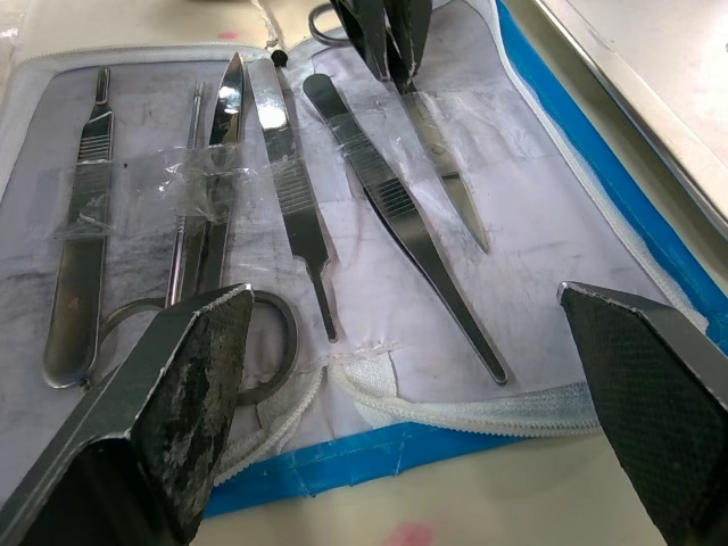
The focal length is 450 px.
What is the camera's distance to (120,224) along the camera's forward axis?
0.12m

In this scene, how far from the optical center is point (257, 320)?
102 millimetres

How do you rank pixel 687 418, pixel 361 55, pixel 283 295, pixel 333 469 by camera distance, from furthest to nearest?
1. pixel 361 55
2. pixel 283 295
3. pixel 333 469
4. pixel 687 418

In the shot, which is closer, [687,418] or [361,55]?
[687,418]

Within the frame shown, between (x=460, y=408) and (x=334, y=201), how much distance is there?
62mm

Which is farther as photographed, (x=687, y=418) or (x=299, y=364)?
(x=299, y=364)

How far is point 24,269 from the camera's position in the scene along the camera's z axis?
110mm

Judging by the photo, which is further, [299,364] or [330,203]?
[330,203]

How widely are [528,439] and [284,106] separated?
12.0 centimetres

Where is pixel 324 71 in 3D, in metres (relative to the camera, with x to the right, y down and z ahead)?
(-0.014, -0.070, 0.157)

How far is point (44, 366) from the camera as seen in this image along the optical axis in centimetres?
9.4

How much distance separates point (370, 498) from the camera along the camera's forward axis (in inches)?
3.16

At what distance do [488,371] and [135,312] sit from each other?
8.1 cm

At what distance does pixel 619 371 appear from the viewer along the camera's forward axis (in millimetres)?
78

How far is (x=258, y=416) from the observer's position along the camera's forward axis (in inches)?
3.49

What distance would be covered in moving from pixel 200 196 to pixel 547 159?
97mm

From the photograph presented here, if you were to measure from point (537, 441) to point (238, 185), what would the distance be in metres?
0.10

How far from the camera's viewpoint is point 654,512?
68mm

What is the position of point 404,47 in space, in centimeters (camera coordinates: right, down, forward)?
(1.3, -7.2, 14.5)

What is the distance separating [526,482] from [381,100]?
0.379 feet

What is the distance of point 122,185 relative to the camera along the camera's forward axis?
12.7cm

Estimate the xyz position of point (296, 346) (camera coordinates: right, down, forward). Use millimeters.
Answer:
(-15, 17, 97)

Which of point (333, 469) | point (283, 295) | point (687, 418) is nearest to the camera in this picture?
point (687, 418)
